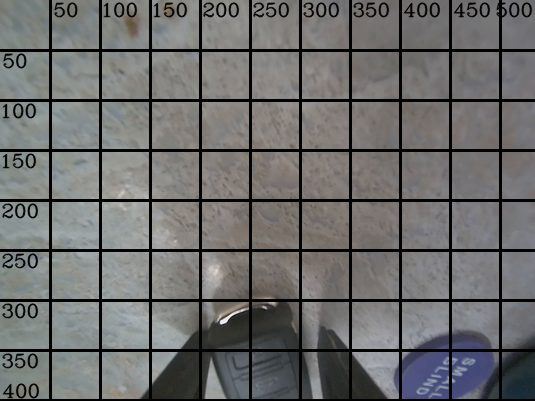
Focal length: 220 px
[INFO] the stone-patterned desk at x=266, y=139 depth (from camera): 6.4 centimeters
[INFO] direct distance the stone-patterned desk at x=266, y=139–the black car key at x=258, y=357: 6.6 centimeters
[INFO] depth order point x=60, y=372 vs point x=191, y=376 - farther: point x=60, y=372
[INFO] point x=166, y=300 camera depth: 8.1 centimeters
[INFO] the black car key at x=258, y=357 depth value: 7.4 centimeters
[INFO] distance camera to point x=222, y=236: 7.4 centimeters
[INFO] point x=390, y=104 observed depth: 6.3 centimeters
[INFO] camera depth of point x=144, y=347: 8.9 centimeters
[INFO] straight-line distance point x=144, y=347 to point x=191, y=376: 3.2 centimeters
